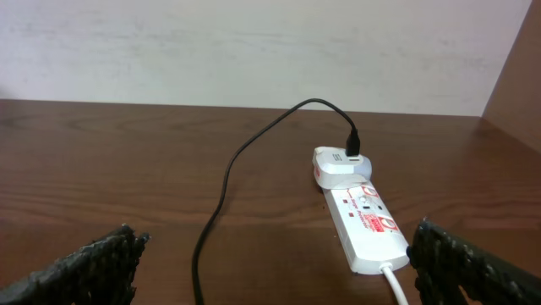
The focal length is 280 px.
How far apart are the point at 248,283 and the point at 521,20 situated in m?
0.714

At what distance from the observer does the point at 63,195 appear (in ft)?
1.135

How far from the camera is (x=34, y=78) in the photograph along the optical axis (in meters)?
0.559

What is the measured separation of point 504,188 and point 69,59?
31.52 inches

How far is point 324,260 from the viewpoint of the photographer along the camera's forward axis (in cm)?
28.3

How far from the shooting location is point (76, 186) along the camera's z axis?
361 millimetres

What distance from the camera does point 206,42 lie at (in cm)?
54.0

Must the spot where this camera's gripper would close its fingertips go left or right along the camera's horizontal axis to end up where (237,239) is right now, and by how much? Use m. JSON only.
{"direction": "left", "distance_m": 0.034}

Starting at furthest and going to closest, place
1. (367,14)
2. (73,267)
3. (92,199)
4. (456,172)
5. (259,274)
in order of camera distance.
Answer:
(367,14)
(456,172)
(92,199)
(259,274)
(73,267)

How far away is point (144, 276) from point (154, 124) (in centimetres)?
32.6

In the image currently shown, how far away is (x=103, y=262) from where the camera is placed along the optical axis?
76 millimetres

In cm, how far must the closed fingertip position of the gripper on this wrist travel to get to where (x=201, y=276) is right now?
19.7

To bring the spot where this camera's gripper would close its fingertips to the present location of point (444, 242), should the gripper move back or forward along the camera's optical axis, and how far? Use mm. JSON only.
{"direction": "back", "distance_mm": 18}

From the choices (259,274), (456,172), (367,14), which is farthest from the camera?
(367,14)

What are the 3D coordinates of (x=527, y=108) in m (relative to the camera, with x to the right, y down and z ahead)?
(0.506, -0.083, 0.529)

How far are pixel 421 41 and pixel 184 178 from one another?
1.759 feet

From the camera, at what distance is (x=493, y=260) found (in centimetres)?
6.6

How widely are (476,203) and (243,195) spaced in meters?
0.321

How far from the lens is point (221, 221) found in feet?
1.058

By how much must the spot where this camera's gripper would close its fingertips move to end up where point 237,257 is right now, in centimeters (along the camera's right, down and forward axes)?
(-3.1, 7.4, 18.7)

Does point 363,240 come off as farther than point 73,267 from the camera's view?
Yes

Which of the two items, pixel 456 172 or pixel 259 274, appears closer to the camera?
pixel 259 274

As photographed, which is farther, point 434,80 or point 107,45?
point 434,80

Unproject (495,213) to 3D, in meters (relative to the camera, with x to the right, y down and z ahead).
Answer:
(0.302, 0.083, 0.360)

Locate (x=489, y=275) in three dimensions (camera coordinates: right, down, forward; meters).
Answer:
(0.051, 0.029, 0.062)

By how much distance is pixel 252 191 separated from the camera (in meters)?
0.370
